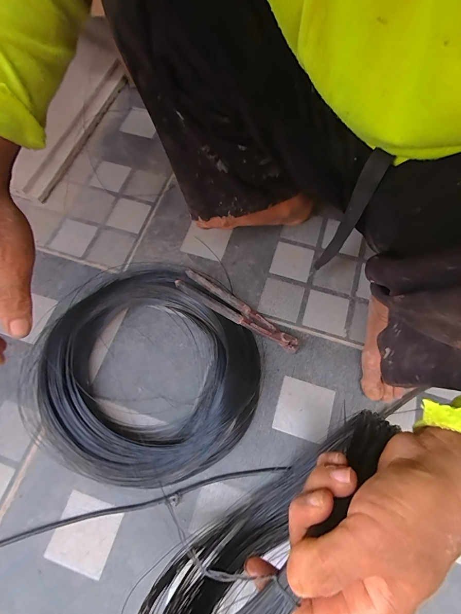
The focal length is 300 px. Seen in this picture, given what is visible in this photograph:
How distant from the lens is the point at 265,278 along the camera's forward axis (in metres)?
0.548

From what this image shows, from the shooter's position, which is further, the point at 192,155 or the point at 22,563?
the point at 22,563

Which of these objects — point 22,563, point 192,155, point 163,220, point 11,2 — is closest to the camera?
point 11,2

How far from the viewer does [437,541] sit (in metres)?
0.145

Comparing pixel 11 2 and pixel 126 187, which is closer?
pixel 11 2

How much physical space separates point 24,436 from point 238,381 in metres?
0.332

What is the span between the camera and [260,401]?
470 mm

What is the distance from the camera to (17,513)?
41.1cm

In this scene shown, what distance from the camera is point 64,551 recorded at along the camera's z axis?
39.4cm

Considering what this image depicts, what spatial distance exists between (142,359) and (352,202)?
393mm

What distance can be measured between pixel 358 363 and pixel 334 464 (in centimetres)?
32.3

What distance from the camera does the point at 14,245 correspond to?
225 millimetres

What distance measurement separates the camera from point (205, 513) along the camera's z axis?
1.355ft

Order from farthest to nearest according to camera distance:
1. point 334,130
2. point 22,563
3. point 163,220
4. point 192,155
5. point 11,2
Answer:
point 163,220, point 22,563, point 192,155, point 334,130, point 11,2

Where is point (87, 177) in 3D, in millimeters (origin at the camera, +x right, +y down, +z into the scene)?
(-302, -273, 626)

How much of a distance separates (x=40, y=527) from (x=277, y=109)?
1.920ft

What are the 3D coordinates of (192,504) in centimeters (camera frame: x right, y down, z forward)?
(-5.4, 27.8, 41.9)

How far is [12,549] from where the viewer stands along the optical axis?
15.54 inches

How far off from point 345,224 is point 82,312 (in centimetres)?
41.8

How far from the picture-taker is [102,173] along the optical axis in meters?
0.632

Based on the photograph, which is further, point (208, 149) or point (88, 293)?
point (88, 293)

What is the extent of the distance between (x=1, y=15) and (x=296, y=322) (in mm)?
474

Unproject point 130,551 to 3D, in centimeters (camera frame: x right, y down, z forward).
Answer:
(-13.7, 33.3, 40.6)
